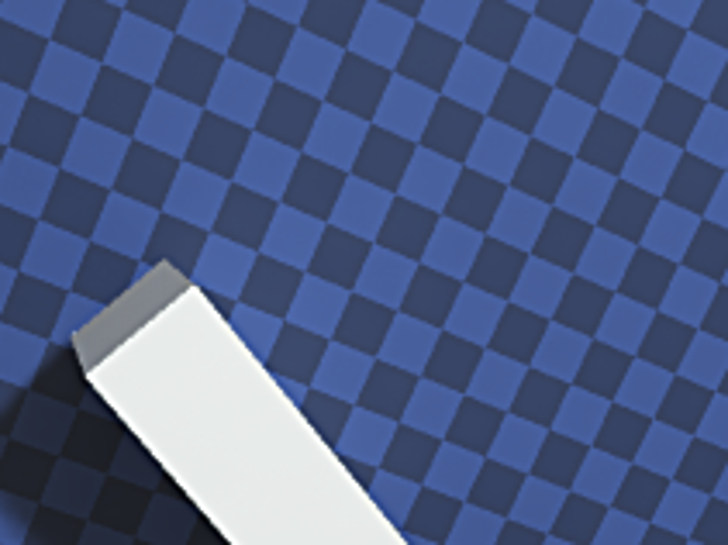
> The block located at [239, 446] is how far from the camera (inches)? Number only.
10.0
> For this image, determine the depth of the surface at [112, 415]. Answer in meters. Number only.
0.288
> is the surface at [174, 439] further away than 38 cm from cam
no
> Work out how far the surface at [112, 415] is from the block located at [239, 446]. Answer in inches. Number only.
1.9
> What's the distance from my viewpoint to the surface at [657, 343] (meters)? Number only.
0.327
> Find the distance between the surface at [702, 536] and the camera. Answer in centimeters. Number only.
34.0
